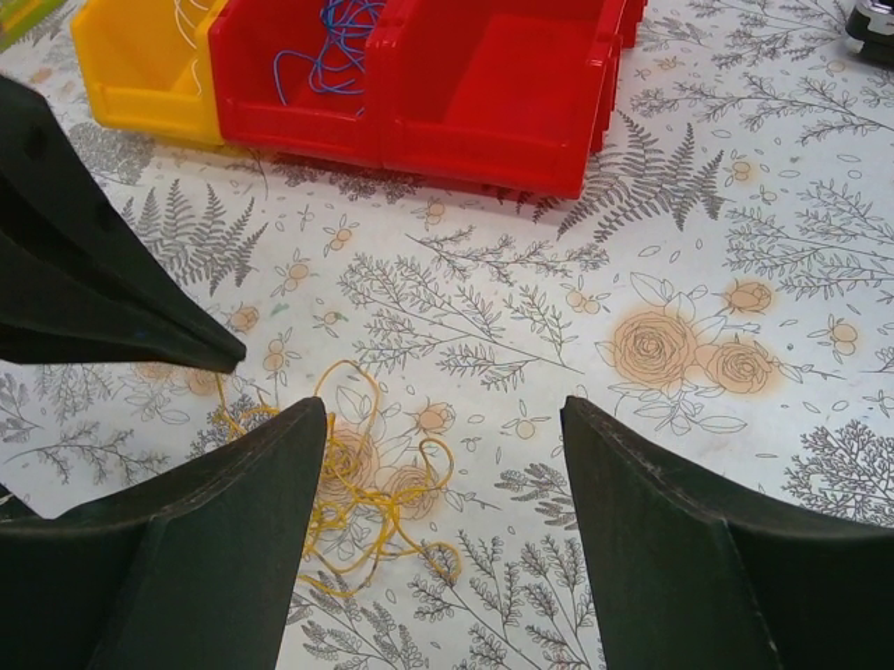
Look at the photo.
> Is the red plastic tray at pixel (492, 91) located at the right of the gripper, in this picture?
Yes
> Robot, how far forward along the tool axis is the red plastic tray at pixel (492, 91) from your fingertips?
Projected onto the approach axis, the distance from the fingertips to the red plastic tray at pixel (492, 91) comes to 28.6 cm.
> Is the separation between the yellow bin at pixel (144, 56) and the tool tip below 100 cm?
Yes
